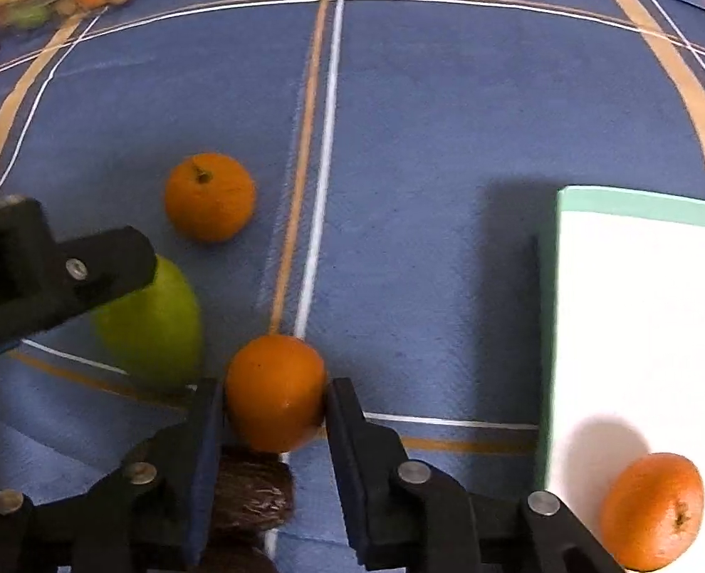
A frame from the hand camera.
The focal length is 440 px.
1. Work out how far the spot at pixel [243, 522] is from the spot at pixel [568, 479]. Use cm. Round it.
11 cm
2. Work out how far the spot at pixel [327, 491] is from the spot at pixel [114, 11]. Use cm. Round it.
35 cm
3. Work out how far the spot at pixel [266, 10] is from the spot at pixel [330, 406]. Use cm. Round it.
23 cm
